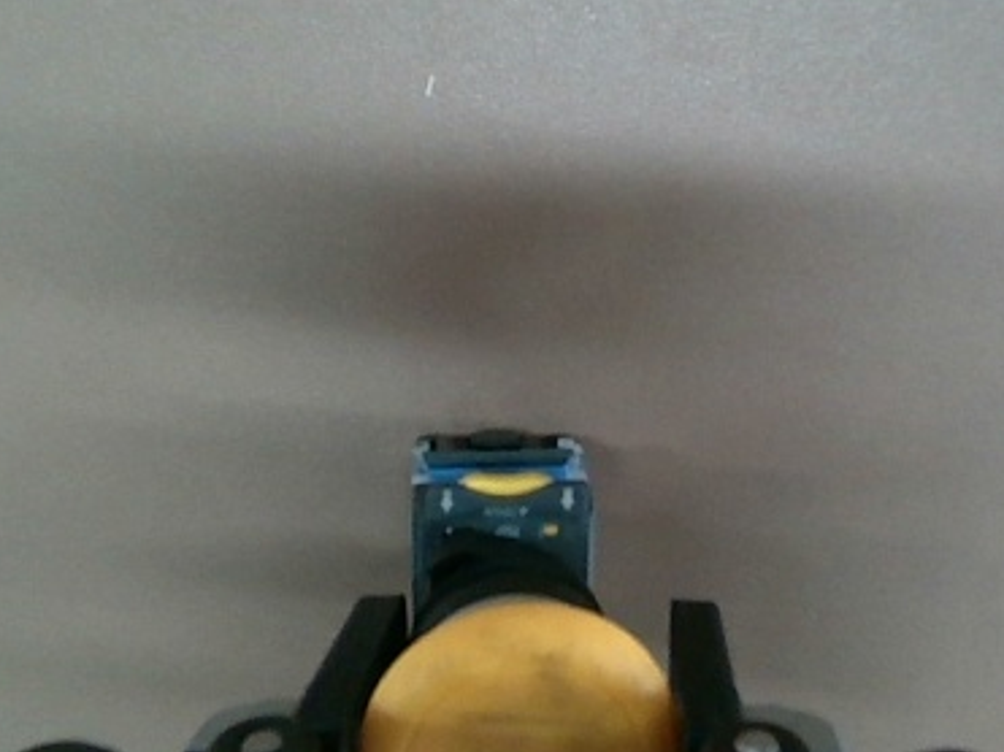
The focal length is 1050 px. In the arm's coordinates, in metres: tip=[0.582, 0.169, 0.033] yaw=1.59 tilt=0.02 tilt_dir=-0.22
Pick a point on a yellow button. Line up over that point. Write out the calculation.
Yellow button: at (518, 750)
Spot straight below the gripper: (544, 663)
Gap right in the picture ≈ -0.001 m
Gap up in the picture ≈ 0.009 m (measured in the arm's xy plane; from this camera angle, the point appears below the landing spot)
Picture right, in the arm's axes = (cos(yaw), sin(yaw)) = (cos(1.59), sin(1.59)) = (-0.019, 1.000)
Picture up, in the arm's axes = (-sin(yaw), cos(yaw)) = (-1.000, -0.019)
Move = gap right × picture right + gap up × picture up = -0.001 × (-0.019, 1.000) + 0.009 × (-1.000, -0.019) = (-0.009, -0.001) m
Goal = tip + move = (0.582, 0.169) + (-0.009, -0.001) = (0.573, 0.168) m
Length of the move = √((-0.009)² + (-0.001)²) = 0.009 m
Lined up before the move (within 0.02 m)? 0.009 < 0.02, so yes
